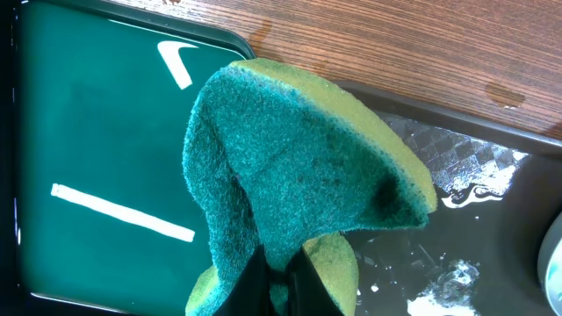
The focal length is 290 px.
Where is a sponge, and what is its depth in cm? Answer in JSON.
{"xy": [303, 171], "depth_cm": 7.5}
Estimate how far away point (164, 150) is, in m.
0.223
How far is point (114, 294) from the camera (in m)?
0.261
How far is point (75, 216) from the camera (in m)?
0.240
